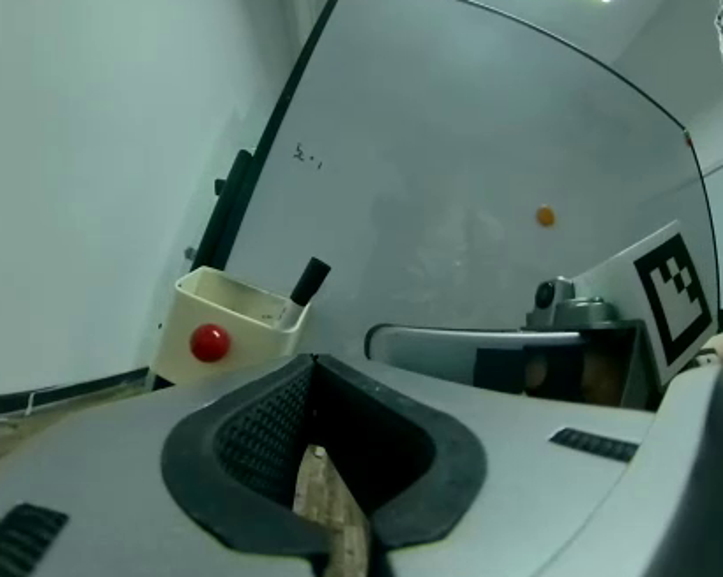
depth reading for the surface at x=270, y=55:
1770 mm
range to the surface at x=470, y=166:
376 mm
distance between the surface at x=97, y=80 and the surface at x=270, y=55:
1829 mm
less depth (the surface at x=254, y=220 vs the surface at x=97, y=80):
The surface at x=254, y=220
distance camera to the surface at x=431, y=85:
376 mm
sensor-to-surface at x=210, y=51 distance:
1102 mm
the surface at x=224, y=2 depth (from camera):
960 mm
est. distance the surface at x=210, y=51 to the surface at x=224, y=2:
396 mm
